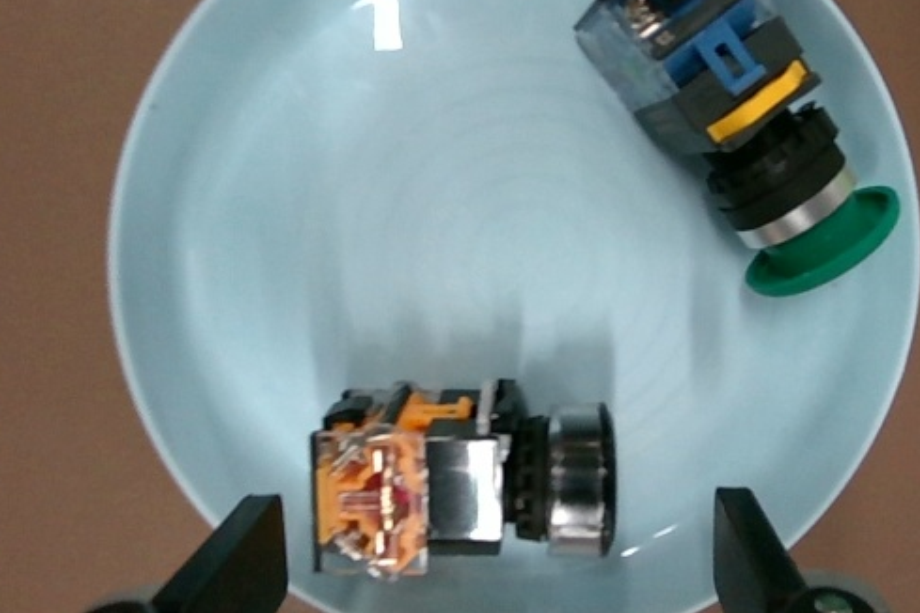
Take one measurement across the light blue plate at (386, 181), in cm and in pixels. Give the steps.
Real size ≈ 18.3 cm
Opposite edges: (110, 254), (919, 254)
Size in the image = 919 - 110 = 809 px
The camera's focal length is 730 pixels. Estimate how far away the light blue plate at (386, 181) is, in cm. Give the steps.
Depth = focal length * real size / size in the image = 730 * 18.3 / 809 = 16.5 cm
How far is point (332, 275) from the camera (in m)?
0.179
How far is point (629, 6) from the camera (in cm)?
14.9
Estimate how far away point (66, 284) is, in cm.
17.6
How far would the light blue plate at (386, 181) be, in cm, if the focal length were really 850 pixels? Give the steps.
Depth = focal length * real size / size in the image = 850 * 18.3 / 809 = 19.2 cm
